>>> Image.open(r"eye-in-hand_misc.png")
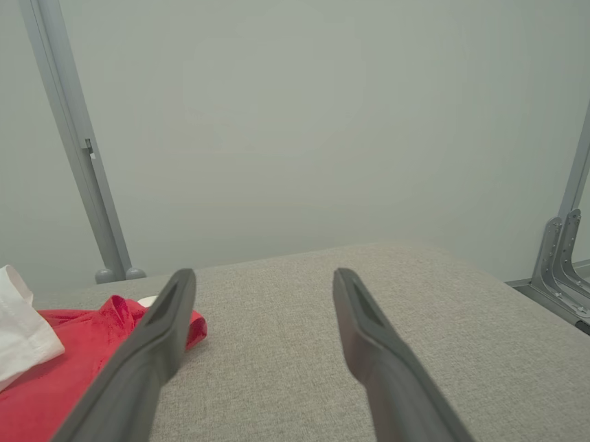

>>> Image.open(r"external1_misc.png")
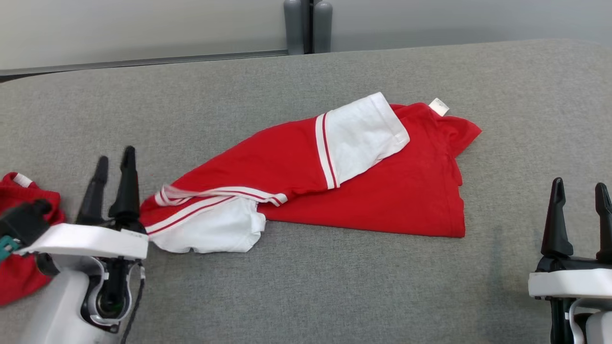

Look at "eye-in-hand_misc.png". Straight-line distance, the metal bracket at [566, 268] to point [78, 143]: 113 cm.
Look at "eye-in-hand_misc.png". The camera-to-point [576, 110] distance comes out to 76 cm.
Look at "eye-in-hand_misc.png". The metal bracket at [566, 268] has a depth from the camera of 89 cm.
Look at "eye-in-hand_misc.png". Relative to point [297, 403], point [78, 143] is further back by 37 cm.
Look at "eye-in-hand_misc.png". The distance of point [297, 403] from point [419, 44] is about 64 cm.
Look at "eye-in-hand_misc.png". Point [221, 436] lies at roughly 18 cm from the camera.
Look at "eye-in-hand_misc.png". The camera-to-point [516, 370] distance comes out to 24 cm.
